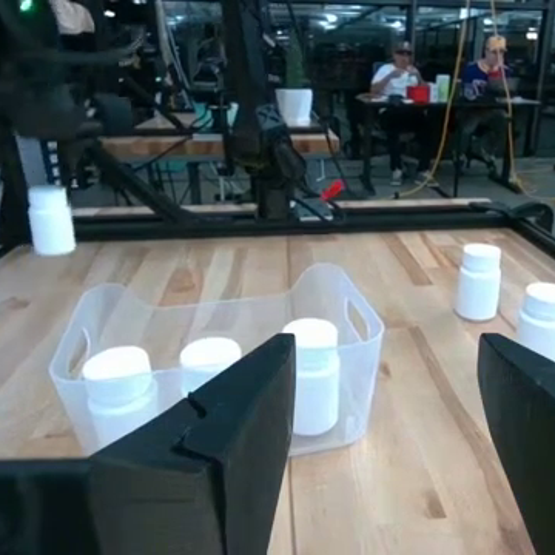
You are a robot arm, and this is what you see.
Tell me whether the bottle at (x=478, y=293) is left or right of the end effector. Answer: Looks like right.
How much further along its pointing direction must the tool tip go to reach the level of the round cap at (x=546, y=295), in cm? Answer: About 27.1 cm.
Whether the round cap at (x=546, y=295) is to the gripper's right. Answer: yes
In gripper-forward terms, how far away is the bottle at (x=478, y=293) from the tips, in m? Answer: Estimated 0.365 m.
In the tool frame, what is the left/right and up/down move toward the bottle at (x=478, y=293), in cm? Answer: Aligning the claw with the bottle at (x=478, y=293) in the tool frame takes 11.8 cm to the right and 13.4 cm down.
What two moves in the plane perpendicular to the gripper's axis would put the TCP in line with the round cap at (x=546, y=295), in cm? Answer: It's 14.6 cm to the right and 9.7 cm down.
